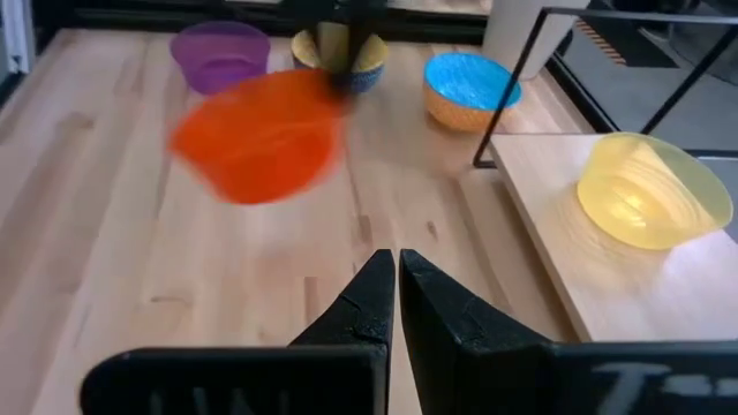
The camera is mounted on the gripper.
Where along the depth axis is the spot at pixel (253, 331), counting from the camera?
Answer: In camera coordinates, the spot at pixel (253, 331) has a depth of 11.5 in.
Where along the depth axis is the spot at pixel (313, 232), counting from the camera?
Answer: In camera coordinates, the spot at pixel (313, 232) has a depth of 14.0 in.
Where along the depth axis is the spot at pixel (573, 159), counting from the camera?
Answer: In camera coordinates, the spot at pixel (573, 159) has a depth of 15.7 in.
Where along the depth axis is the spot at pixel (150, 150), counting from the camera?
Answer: In camera coordinates, the spot at pixel (150, 150) has a depth of 15.7 in.
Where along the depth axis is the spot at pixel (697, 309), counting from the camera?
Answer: In camera coordinates, the spot at pixel (697, 309) has a depth of 11.7 in.
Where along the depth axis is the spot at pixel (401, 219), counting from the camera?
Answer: In camera coordinates, the spot at pixel (401, 219) has a depth of 14.9 in.
